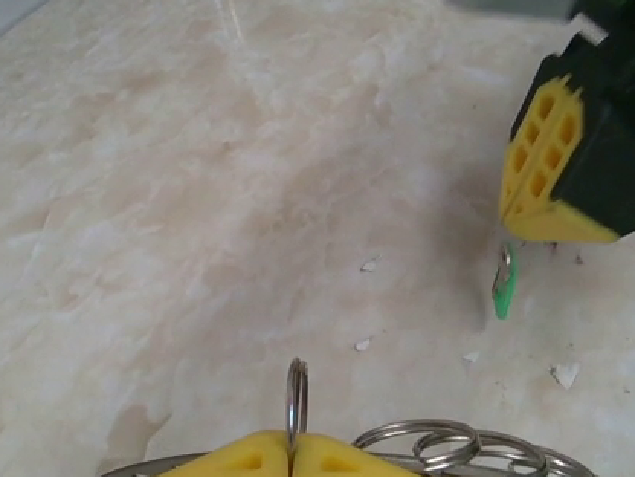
If I'm looking through this camera, how far away is the spot at pixel (121, 207)?
A: 0.276 meters
B: 0.413 meters
B

Range to the spot at pixel (315, 251)?
A: 0.101 meters
B: 0.361 meters
C: 0.682 meters
D: 0.191 meters
B

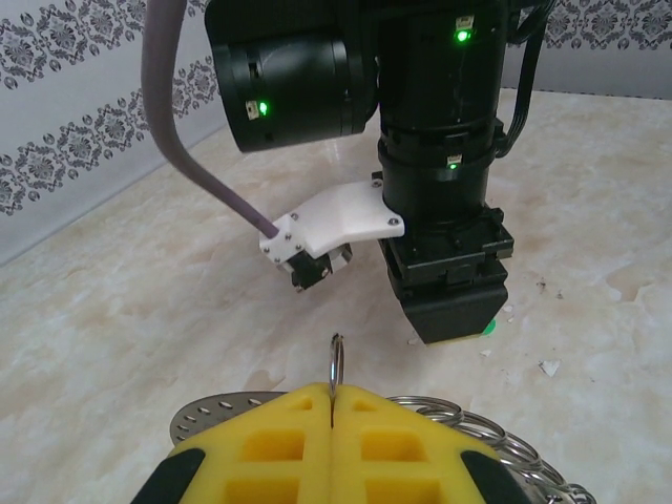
If I'm looking through this camera, how far away is the spot at pixel (221, 323)?
A: 0.382 meters
B: 0.730 meters
A

Range to the spot at pixel (258, 189)?
A: 0.192 meters
B: 0.114 meters
C: 0.325 meters
D: 0.549 meters
D

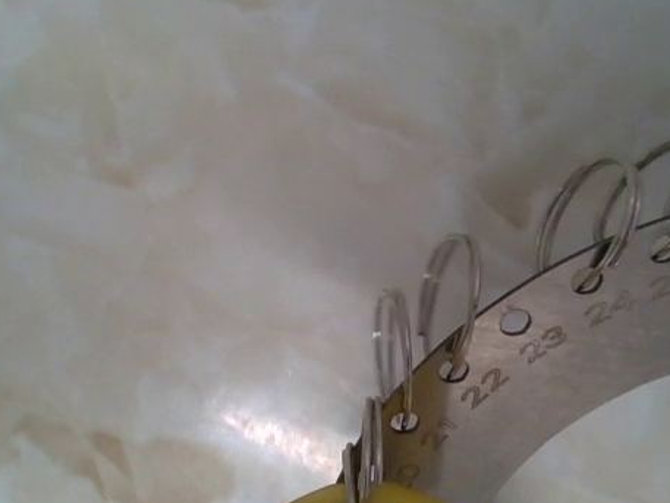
If I'm looking through this camera, how far away is the spot at pixel (327, 387)?
A: 0.238 meters
B: 0.135 meters
B

Range to the spot at pixel (34, 345)?
A: 0.307 meters
B: 0.644 meters
C: 0.147 meters
C

